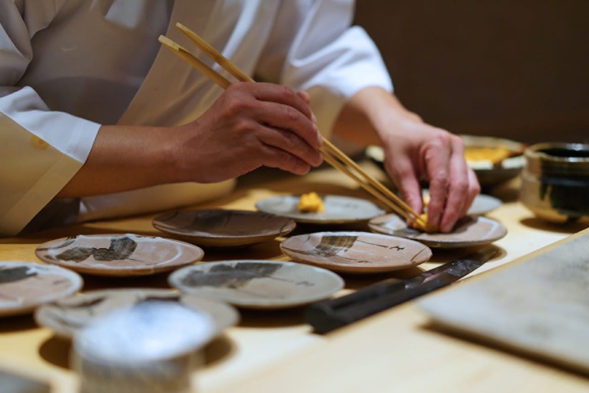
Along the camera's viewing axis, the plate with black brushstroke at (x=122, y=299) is 0.60 m out.
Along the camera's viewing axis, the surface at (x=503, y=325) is 0.56 m out.
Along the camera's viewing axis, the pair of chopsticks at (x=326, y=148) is 0.83 m out.
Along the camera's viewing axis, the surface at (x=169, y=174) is 0.79 m out.
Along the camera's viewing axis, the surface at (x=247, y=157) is 0.77 m out.
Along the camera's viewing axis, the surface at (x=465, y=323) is 0.57 m out.
